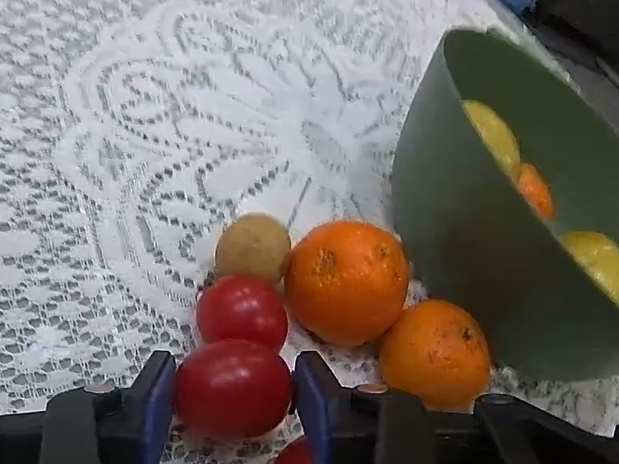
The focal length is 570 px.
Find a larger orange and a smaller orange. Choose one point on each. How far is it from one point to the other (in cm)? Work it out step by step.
Larger orange: at (347, 281), depth ≈ 19.1 cm
Smaller orange: at (436, 351), depth ≈ 19.0 cm
Gap across the image ≈ 4.1 cm
Depth gap = 19.1 - 19.0 = 0.1 cm
Distance = sqrt(gap across the image^2 + depth gap^2) = sqrt(4.1^2 + 0.1^2) = 4.1 cm
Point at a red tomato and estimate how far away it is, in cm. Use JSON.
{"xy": [233, 388], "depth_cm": 13.9}
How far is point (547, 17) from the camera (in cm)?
246.5
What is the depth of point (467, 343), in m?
0.191
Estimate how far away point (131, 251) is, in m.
0.201
